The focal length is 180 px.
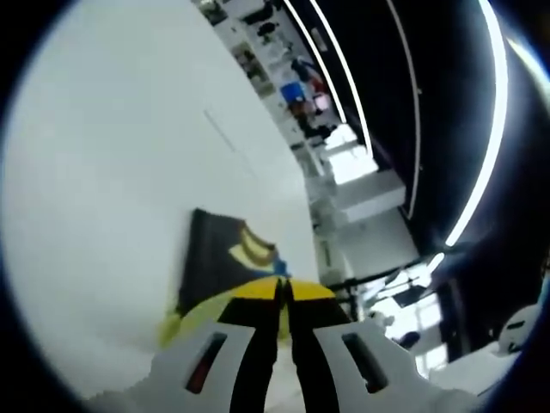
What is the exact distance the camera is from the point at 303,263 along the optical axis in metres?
0.638

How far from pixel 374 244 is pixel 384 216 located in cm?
91.9

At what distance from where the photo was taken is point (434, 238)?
3112 mm

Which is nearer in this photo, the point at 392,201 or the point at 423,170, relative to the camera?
the point at 423,170

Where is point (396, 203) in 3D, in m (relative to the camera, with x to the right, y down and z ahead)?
(2.946, 0.046, 4.051)

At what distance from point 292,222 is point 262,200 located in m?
0.222

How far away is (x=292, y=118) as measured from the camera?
7.285ft

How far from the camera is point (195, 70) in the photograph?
0.355 meters

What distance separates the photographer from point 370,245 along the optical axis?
14.231ft

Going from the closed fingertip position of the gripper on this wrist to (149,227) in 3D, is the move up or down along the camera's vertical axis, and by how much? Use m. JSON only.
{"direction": "up", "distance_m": 0.020}

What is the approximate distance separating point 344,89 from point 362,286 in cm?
688.7

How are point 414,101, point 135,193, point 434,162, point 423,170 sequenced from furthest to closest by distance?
point 423,170, point 434,162, point 414,101, point 135,193

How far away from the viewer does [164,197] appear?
0.684 feet

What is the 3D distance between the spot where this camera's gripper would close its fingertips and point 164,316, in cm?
15.0

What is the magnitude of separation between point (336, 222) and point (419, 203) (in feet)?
7.200

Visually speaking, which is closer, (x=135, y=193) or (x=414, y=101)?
(x=135, y=193)

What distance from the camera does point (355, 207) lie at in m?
4.106

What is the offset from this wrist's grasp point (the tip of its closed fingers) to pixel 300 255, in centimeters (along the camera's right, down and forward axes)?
(6.9, 14.4, 52.0)

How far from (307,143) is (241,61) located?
291.9 cm

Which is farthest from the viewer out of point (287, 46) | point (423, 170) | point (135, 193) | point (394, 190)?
point (287, 46)

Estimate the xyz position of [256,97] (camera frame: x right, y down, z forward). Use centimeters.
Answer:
(-13.2, -53.5, 82.8)

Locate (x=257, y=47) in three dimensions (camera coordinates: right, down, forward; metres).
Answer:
(-0.295, -1.829, 1.586)

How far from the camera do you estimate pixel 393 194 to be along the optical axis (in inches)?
151.17

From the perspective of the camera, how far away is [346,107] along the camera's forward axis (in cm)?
621.8

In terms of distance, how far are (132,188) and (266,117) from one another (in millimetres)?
826

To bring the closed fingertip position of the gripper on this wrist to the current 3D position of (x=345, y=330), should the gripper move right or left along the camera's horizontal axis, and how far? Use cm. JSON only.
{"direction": "right", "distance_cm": 2.7}

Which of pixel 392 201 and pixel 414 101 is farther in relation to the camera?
pixel 392 201
